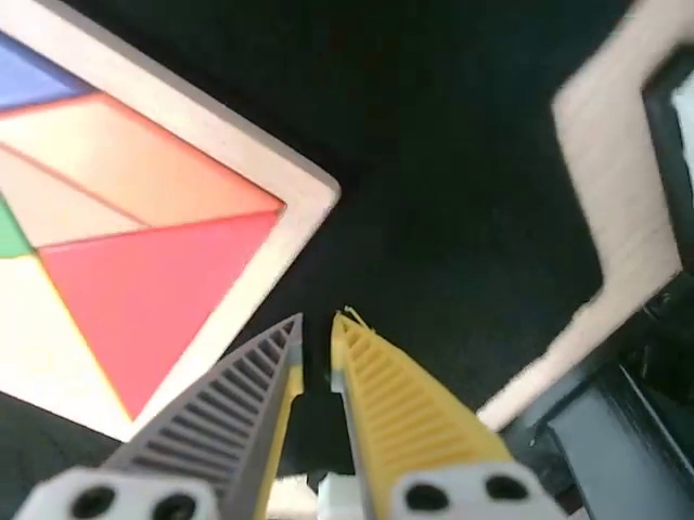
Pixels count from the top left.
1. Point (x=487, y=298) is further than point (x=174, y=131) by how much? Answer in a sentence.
Point (x=487, y=298) sits 1.1 inches further back.
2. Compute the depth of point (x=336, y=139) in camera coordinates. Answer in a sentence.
Point (x=336, y=139) sits about 4.8 inches away.
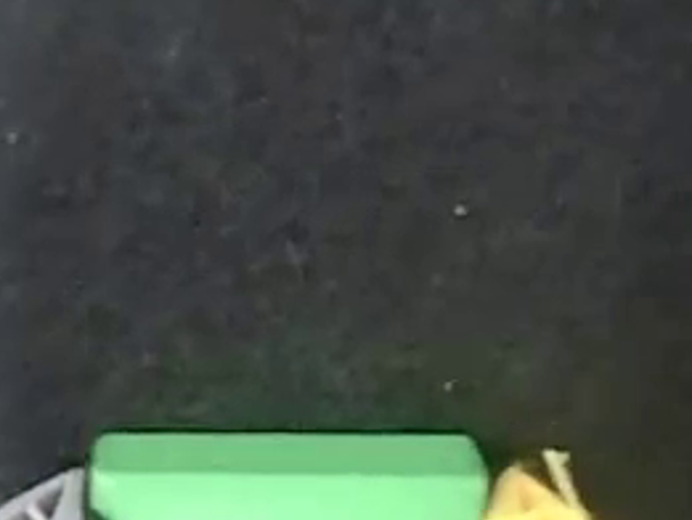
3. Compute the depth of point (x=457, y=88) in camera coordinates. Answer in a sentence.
Point (x=457, y=88) sits about 4.1 inches away.
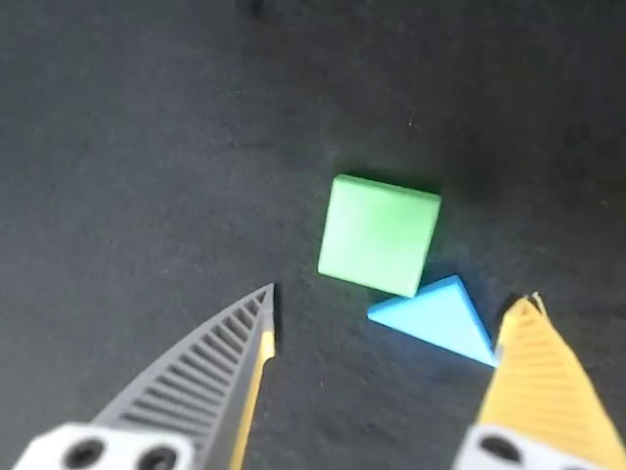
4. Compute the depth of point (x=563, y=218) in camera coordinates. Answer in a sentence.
Point (x=563, y=218) sits about 5.2 inches away.
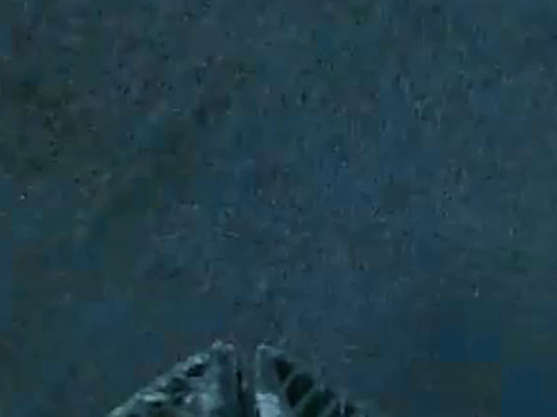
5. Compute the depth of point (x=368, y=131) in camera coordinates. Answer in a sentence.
Point (x=368, y=131) sits about 7.1 inches away.
